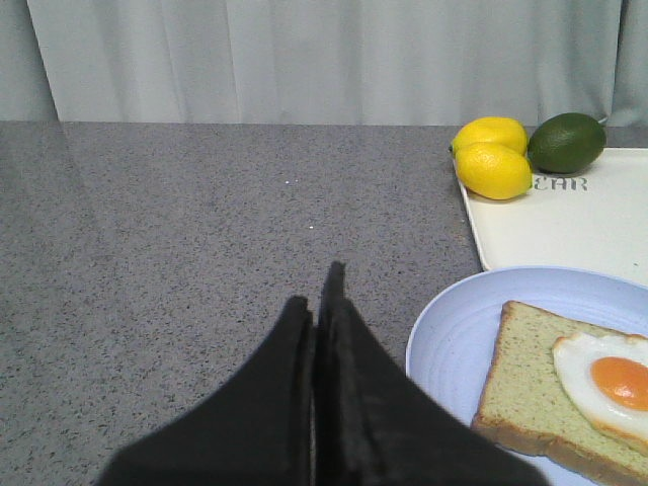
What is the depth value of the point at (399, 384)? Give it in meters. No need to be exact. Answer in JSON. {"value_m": 0.08}
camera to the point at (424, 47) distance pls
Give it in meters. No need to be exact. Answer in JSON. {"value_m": 0.68}
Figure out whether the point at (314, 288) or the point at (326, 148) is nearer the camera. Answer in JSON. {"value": "point at (314, 288)"}
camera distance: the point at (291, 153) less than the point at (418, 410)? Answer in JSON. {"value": false}
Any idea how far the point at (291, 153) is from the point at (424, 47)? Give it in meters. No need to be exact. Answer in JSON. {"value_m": 0.23}
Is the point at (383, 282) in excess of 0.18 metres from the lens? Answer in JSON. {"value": true}
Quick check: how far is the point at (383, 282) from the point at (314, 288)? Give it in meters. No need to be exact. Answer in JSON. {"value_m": 0.06}
